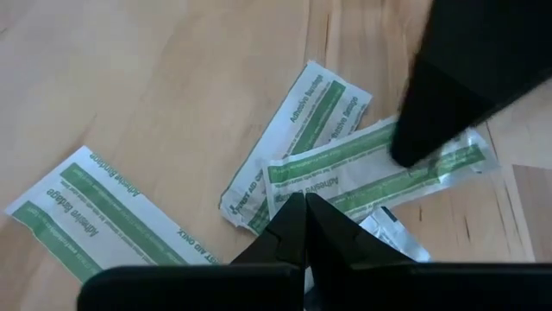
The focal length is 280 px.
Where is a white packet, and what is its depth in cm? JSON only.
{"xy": [348, 171], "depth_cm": 11.5}
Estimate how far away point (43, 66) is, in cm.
13.6
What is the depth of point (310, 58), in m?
0.144
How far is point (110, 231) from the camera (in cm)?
10.1
